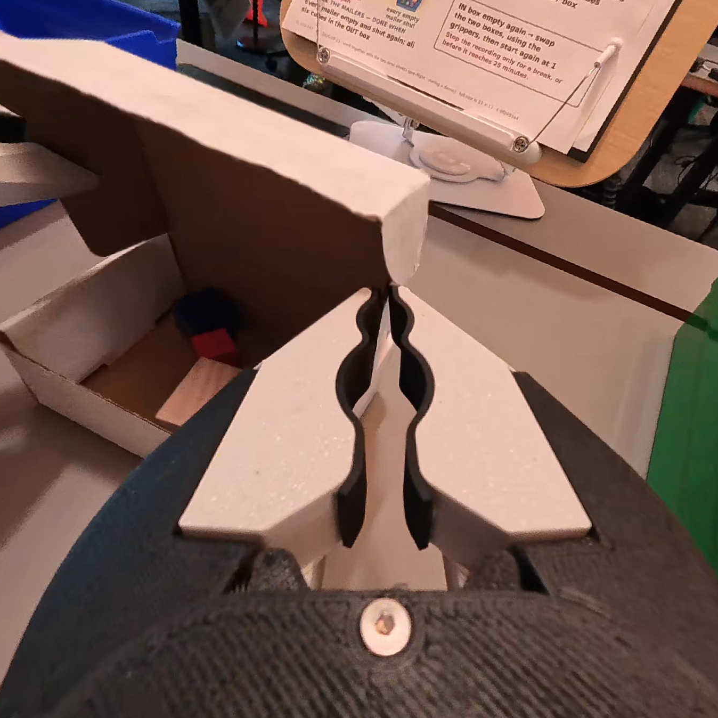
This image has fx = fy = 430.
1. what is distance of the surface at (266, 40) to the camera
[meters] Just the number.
2.797
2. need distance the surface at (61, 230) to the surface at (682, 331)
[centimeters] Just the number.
49.8
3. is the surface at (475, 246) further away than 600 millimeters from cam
No
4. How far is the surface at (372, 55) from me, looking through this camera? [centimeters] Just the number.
35.0
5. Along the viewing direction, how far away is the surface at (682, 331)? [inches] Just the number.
13.6
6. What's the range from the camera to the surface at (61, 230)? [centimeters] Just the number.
32.3
